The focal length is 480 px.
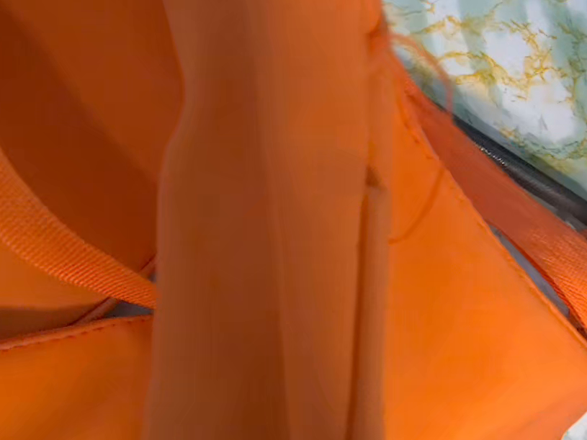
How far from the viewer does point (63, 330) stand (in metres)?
0.173

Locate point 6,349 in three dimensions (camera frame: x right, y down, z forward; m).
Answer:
(-0.091, 0.040, 0.167)

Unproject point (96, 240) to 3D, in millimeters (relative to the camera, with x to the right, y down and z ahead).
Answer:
(-66, 7, 176)

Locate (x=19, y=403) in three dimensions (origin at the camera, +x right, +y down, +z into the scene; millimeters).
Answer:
(-89, 58, 170)

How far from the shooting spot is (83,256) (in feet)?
0.539

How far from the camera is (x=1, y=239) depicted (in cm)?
16.7

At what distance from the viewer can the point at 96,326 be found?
0.577 feet

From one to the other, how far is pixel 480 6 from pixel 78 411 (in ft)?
0.874

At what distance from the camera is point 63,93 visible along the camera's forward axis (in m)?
0.175

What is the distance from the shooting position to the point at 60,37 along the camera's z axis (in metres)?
0.175

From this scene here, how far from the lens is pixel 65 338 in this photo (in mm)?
173

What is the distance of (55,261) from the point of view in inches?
6.48

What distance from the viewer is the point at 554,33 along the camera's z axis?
28.6cm

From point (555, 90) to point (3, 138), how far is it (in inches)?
11.23
